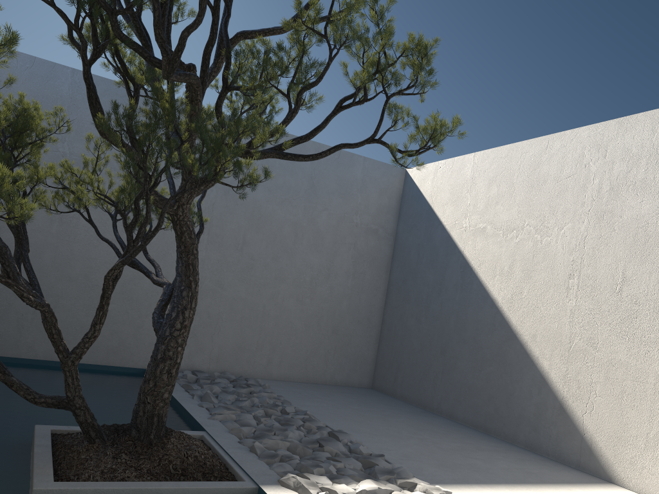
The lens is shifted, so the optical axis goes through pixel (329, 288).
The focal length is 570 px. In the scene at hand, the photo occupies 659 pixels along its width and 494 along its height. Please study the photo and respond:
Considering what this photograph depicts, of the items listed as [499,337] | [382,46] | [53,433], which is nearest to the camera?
[382,46]

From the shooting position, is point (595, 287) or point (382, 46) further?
point (595, 287)

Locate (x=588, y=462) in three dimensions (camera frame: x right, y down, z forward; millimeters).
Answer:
(1939, 1302, 4261)

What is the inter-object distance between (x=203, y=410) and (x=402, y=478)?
1.72 m

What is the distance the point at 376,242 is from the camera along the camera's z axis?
6942mm

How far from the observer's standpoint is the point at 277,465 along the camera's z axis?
3164 mm

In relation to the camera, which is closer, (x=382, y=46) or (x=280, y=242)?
(x=382, y=46)

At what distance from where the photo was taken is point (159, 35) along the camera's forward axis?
2.08 meters

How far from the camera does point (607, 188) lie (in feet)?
14.7

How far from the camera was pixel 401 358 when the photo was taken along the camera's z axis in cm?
656

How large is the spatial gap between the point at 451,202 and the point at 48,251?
409 centimetres

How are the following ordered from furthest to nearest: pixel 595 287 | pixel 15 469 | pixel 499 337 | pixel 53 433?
pixel 499 337
pixel 595 287
pixel 53 433
pixel 15 469

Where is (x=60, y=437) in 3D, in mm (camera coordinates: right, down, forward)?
(-1476, 816, 3120)

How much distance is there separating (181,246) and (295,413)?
2090 millimetres

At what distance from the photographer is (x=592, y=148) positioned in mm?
4666

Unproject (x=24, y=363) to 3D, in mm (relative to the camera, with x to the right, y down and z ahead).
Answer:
(-2825, 700, 5278)

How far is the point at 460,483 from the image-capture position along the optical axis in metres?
3.44

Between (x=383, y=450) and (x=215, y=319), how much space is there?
109 inches

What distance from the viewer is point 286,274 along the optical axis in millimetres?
6424

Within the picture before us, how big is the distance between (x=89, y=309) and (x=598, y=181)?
4701 millimetres

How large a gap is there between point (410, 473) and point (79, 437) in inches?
74.2

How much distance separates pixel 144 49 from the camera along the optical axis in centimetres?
227
